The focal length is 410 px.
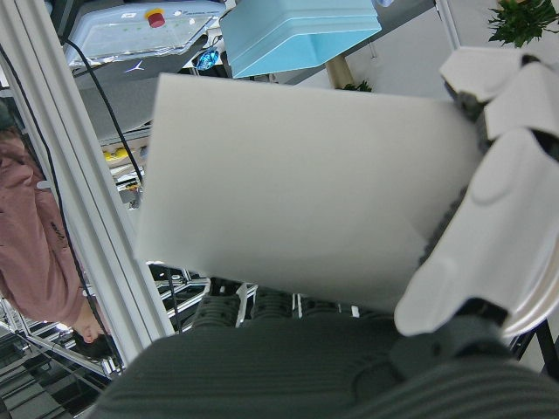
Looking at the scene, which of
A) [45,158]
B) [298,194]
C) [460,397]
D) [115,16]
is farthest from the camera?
[115,16]

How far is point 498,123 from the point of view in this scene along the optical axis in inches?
3.36

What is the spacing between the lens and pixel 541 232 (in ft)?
0.246

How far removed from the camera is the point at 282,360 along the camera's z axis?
8.0 centimetres

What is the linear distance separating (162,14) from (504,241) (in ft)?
2.523

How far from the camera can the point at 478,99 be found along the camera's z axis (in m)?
0.096

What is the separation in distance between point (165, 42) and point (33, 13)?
0.405 m

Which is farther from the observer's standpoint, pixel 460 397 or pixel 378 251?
pixel 378 251

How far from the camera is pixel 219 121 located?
11.3 centimetres

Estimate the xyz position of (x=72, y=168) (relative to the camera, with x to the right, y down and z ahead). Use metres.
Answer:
(-0.230, -0.049, 0.446)

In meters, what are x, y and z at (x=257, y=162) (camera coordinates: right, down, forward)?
(-0.006, -0.014, 0.112)

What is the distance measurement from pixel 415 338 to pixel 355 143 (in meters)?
0.054

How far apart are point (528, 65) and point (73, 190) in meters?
0.454

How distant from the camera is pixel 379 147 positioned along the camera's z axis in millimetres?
109

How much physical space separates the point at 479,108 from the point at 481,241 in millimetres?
40

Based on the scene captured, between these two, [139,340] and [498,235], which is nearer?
[498,235]

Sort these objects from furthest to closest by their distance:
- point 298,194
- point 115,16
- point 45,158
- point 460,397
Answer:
point 115,16
point 45,158
point 298,194
point 460,397

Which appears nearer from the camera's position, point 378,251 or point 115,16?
point 378,251

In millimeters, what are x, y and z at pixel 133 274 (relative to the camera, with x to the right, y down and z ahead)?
(-172, 73, 472)

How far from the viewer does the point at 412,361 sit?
0.072 metres

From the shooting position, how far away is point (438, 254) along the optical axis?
8.1 cm

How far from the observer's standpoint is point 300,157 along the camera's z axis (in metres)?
0.110

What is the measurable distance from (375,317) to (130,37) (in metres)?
0.793
